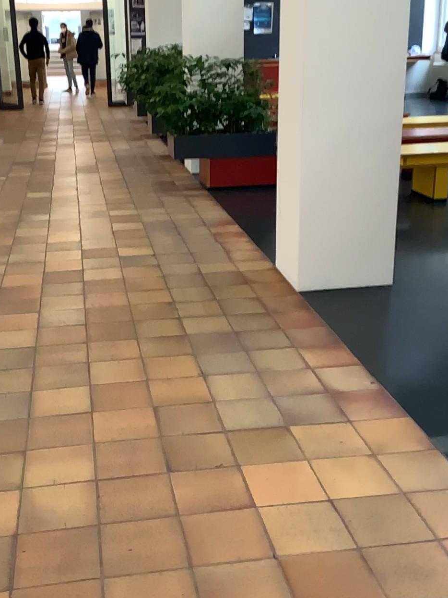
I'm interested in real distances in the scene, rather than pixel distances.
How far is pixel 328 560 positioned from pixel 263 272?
2.75 meters

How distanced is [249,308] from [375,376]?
99 cm

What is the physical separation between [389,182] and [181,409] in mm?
2076

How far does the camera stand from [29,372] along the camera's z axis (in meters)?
3.45

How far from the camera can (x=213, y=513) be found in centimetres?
249

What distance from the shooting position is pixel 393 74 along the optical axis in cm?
427

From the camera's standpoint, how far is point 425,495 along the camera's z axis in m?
2.60

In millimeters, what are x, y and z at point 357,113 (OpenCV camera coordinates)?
(745, -1034, 4264)

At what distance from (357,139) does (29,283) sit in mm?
2125

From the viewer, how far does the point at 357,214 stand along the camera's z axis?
14.7 ft

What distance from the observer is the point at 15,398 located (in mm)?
3223

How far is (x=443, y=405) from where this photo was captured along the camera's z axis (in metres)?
3.20

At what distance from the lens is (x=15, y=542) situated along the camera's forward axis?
234 cm

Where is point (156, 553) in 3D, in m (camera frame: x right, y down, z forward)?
(-0.20, 0.75, 2.31)

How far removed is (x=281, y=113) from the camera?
4247 mm

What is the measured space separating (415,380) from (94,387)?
4.60ft

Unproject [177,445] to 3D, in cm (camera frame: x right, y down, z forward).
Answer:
(-17, 54, 289)
